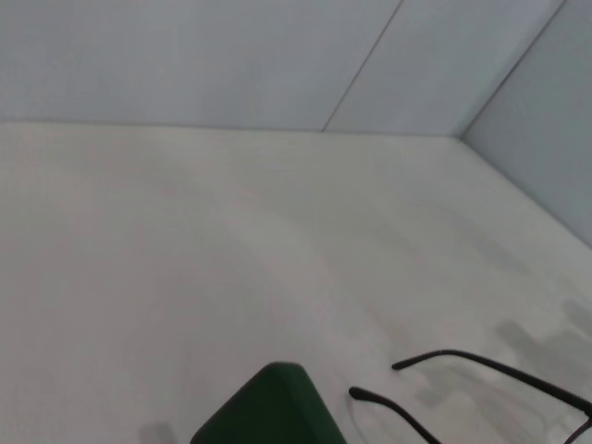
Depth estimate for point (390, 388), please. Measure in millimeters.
Looks like 378 millimeters.

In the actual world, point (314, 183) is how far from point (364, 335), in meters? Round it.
approx 0.19 meters

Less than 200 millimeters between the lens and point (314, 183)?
no

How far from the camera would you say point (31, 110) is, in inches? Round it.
It's about 16 inches away.

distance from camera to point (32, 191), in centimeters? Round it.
I'd estimate 36 centimeters.

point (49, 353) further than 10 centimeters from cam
yes

